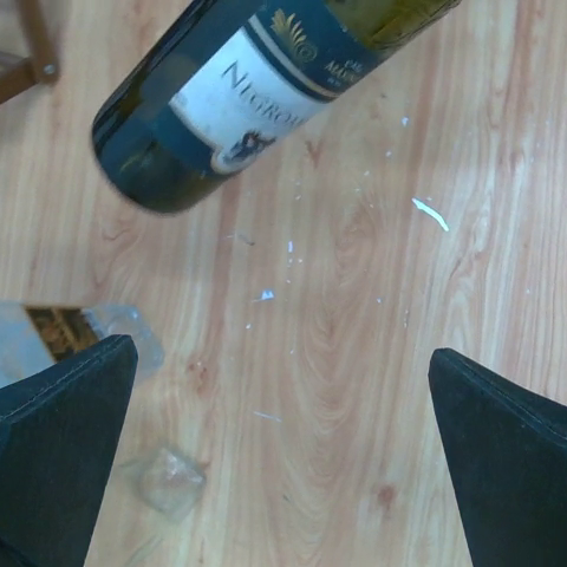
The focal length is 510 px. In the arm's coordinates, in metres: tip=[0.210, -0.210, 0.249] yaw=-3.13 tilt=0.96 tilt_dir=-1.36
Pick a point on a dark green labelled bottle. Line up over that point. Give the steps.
Dark green labelled bottle: pixel (251, 62)
Where the gripper would land: (371, 332)
Gap right in the picture ≈ -0.029 m
Gap up in the picture ≈ 0.115 m
Picture right, in the arm's axes = (cos(yaw), sin(yaw)) = (cos(-3.13), sin(-3.13)) = (-1.000, -0.012)
Picture up, in the arm's axes = (-sin(yaw), cos(yaw)) = (0.012, -1.000)
Move = gap right × picture right + gap up × picture up = -0.029 × (-1.000, -0.012) + 0.115 × (0.012, -1.000) = (0.030, -0.115) m
Goal = tip + move = (0.210, -0.210) + (0.030, -0.115) = (0.240, -0.325) m
Length of the move = √(0.030² + (-0.115)²) = 0.119 m
Lined up before the move (within 0.02 m)? 0.119 ≥ 0.02, so no
